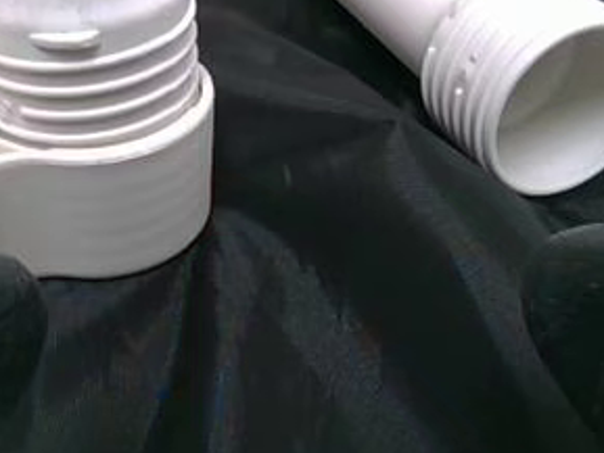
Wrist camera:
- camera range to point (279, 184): 206 millimeters
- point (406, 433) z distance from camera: 150 millimeters
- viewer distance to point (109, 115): 160 millimeters
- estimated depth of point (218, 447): 148 millimeters
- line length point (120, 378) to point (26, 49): 64 millimeters
